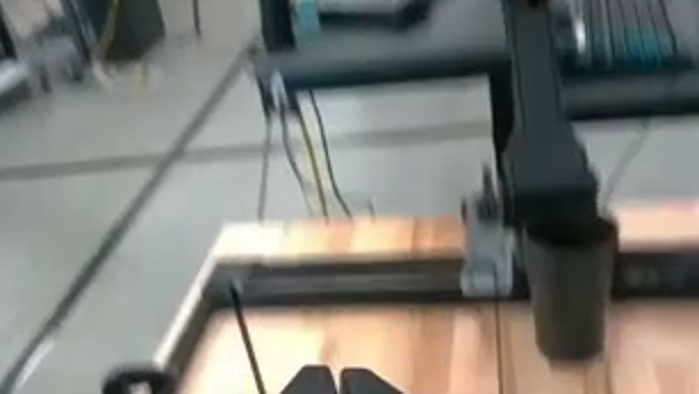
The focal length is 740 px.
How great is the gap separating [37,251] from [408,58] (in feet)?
7.420

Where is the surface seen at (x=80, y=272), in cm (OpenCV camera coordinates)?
(-100.2, 27.7, 264.4)

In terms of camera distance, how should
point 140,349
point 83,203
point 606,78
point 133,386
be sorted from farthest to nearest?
point 83,203, point 140,349, point 606,78, point 133,386

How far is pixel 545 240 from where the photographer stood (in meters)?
0.688

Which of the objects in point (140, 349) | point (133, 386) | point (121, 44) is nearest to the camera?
point (133, 386)

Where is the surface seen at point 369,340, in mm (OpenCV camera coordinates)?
(20, 148, 757)

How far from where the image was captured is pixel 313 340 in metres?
0.771

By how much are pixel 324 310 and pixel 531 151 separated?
281 mm

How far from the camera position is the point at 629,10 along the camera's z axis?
1.181m

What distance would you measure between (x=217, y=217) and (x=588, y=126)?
1984mm

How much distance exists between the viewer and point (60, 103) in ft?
14.162

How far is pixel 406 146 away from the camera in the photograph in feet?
10.093

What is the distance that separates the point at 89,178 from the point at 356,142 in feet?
4.085

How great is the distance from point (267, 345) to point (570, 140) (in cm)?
36.0

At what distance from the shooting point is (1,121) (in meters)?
4.223

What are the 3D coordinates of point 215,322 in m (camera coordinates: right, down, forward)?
(-0.155, 0.143, 0.825)

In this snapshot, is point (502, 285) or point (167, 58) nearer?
point (502, 285)

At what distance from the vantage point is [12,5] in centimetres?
448.2

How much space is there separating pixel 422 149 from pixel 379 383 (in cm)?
295.5

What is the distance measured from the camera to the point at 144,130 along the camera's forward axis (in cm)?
372.0

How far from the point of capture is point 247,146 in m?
3.347

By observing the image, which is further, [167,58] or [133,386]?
[167,58]

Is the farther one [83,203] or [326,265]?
[83,203]
